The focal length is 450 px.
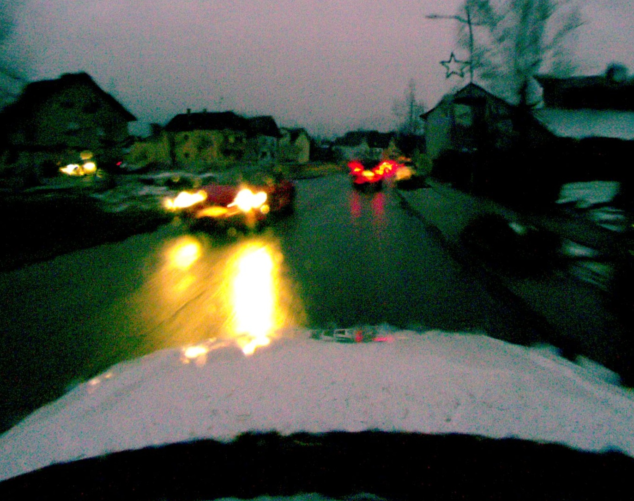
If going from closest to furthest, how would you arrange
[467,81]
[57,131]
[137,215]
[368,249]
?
[467,81]
[368,249]
[137,215]
[57,131]

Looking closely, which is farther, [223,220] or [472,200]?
[472,200]

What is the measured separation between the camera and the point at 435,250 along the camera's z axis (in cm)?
766

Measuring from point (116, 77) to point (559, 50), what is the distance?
15.4 metres

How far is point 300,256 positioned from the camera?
740 cm

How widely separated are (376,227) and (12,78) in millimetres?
9221

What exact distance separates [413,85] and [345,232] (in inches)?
720

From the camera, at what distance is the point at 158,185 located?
21.5m

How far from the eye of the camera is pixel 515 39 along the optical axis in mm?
6054

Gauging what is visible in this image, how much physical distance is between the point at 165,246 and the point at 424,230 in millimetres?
5275

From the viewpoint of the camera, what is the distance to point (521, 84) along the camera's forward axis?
6846 millimetres

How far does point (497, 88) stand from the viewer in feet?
24.3

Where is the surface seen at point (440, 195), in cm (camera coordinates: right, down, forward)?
(509, -220, 1801)

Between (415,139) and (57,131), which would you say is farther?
(57,131)

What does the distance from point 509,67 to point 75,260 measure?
7.75 meters

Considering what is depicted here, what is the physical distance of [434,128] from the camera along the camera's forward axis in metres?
51.9

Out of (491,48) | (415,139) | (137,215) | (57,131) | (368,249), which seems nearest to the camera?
(491,48)

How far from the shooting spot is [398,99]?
81.9ft

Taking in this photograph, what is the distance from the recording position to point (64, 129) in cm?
4920

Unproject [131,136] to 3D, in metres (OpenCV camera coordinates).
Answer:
(-15.15, -9.19, 36.50)

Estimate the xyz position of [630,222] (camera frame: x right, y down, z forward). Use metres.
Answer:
(2.24, -0.19, 3.11)

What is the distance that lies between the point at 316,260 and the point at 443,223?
15.3 feet

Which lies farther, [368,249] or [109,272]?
[368,249]
